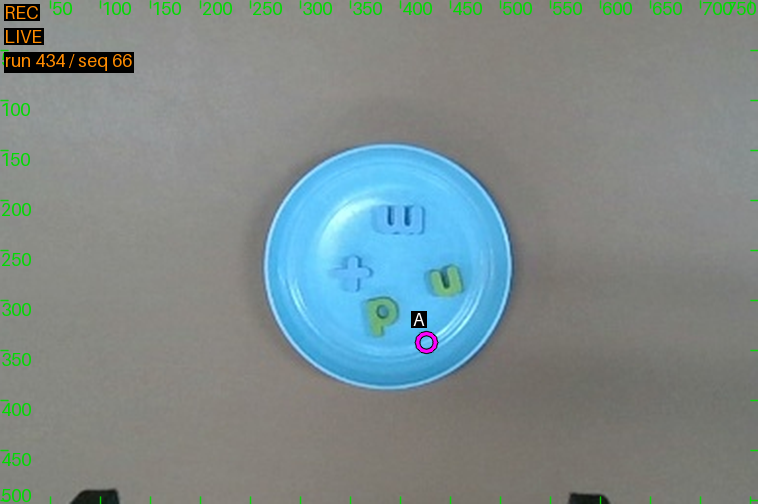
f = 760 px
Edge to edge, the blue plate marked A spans 199 mm.
